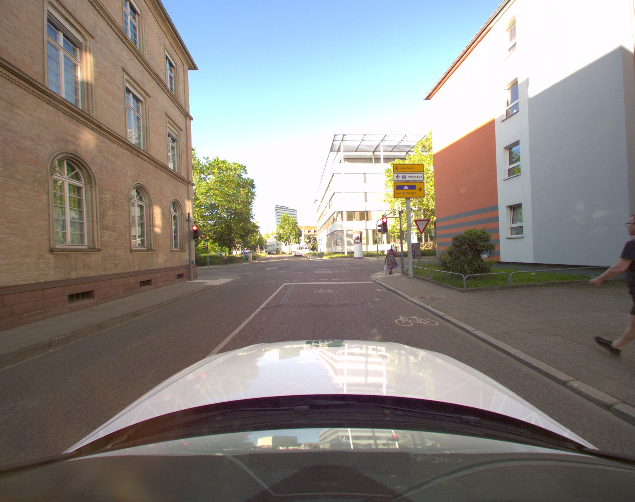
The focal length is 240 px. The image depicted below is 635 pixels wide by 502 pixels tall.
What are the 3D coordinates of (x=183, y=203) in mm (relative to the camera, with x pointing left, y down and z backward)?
(8101, -2659, -13901)

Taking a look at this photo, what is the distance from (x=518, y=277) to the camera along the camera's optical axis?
812 cm

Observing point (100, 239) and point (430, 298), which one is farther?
point (100, 239)

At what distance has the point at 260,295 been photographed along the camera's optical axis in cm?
859

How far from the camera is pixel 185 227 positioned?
14109 mm

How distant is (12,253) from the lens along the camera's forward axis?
5.48 meters

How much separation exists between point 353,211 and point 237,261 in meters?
27.0

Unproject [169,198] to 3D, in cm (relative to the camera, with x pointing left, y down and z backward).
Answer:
(799, -264, -1245)

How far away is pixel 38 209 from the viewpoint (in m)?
6.06

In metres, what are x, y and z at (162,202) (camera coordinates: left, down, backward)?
(7.84, -2.30, -11.67)

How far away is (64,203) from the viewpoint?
7.06m

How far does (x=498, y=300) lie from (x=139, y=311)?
982 centimetres

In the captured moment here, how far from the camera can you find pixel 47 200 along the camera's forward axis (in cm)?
630

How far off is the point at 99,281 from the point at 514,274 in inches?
561

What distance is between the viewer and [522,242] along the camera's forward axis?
34.9 ft

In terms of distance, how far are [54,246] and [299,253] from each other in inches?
2231

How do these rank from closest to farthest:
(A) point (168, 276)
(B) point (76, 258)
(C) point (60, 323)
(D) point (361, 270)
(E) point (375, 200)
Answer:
(C) point (60, 323)
(B) point (76, 258)
(A) point (168, 276)
(D) point (361, 270)
(E) point (375, 200)

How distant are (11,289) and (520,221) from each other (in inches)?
682

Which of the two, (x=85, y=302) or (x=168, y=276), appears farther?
(x=168, y=276)

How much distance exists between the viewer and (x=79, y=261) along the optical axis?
7176mm

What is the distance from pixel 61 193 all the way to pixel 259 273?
37.8 ft

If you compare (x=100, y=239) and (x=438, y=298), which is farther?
(x=100, y=239)

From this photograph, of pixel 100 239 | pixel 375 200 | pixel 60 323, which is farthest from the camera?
pixel 375 200
